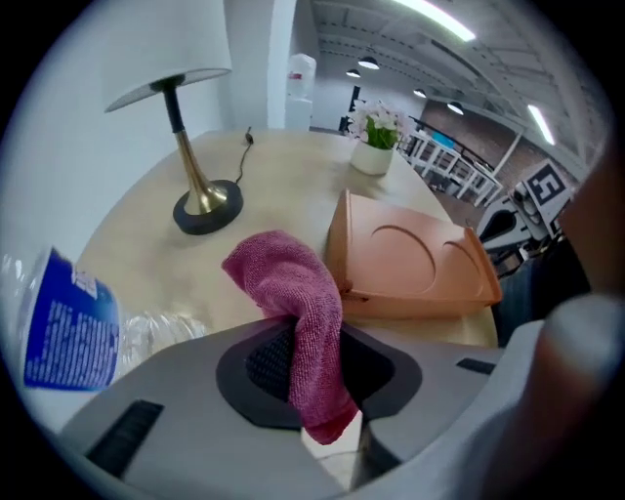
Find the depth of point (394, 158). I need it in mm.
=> Roughly 533mm.
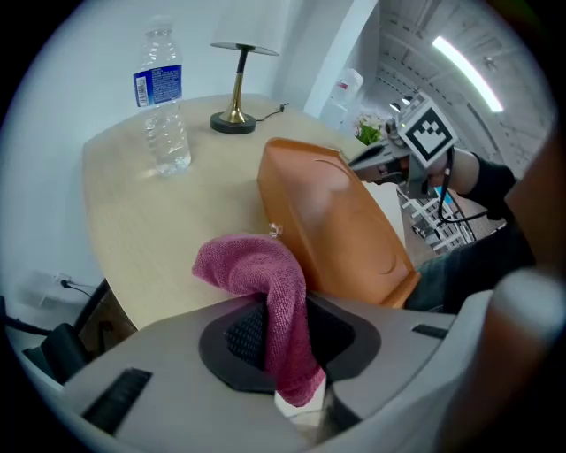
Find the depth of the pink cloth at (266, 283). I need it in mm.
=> Roughly 87mm.
